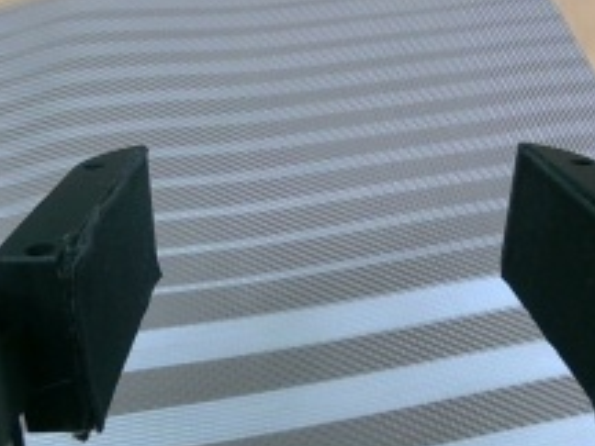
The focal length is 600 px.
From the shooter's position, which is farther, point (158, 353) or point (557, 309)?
point (158, 353)

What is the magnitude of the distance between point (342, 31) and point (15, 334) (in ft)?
0.644

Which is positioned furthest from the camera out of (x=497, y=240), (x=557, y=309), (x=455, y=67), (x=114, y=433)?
(x=455, y=67)

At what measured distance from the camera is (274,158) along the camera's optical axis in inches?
8.25

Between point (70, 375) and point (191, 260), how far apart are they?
111mm

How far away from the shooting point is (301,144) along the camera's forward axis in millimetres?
213

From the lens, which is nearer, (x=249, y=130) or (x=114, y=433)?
(x=114, y=433)

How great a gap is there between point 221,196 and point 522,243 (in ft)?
0.375

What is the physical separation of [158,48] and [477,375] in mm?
167

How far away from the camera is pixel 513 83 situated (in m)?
0.230

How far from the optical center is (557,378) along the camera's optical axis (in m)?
0.174

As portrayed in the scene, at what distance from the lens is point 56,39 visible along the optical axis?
0.769 feet

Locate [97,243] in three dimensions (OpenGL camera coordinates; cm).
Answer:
(-2.8, -0.3, -8.3)

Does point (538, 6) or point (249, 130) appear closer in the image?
point (249, 130)

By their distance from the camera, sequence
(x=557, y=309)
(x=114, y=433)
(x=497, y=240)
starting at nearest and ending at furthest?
(x=557, y=309) → (x=114, y=433) → (x=497, y=240)

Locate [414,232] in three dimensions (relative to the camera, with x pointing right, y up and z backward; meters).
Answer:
(0.038, -0.003, -0.197)

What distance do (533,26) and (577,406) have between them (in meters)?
0.155

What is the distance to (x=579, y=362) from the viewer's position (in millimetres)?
91

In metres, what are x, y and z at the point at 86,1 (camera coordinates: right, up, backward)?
(-0.087, 0.092, -0.246)

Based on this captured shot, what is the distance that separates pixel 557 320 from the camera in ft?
0.317

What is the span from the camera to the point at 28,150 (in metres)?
0.208

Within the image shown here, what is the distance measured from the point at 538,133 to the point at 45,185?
0.175 meters

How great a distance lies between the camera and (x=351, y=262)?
19.1 centimetres
